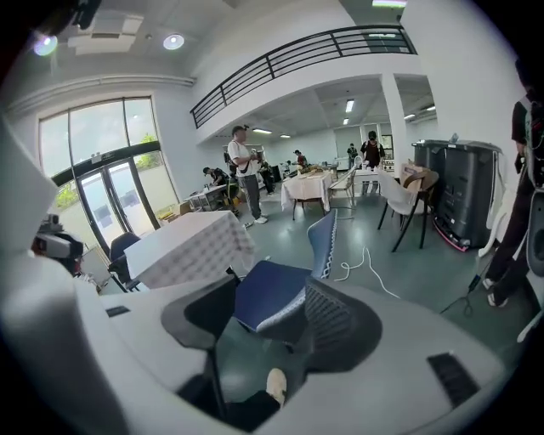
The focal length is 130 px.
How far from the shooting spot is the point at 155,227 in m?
3.112

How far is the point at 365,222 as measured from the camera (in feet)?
5.209

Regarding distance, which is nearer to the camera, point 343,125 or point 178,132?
point 178,132

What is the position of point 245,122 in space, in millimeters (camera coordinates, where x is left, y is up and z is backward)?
(866, 3100, -3631)

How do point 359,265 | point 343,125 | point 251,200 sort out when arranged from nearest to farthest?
1. point 359,265
2. point 251,200
3. point 343,125

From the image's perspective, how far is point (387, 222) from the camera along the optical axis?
55.63 inches

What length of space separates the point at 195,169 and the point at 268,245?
4166 millimetres

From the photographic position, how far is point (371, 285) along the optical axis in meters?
0.794

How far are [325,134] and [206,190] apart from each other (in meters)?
5.333

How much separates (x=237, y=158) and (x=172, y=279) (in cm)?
170.7

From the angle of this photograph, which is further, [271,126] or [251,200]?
[271,126]

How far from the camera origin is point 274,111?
3.234 m

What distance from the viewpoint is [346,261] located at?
3.638 feet

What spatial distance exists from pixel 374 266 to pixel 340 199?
6.162 feet

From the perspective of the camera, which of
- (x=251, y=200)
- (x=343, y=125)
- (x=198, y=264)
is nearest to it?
(x=198, y=264)

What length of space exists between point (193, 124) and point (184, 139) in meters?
0.770

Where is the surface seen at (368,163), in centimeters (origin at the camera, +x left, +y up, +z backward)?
(-214.6, 116.4, -230.1)

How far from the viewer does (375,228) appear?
1.398m

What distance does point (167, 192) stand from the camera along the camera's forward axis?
351.2 cm

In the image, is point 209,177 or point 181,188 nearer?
point 181,188

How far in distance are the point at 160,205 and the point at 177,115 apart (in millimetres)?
3187

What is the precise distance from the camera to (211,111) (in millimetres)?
3273

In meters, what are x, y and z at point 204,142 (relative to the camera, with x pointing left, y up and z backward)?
(2.617, 2.892, -4.245)
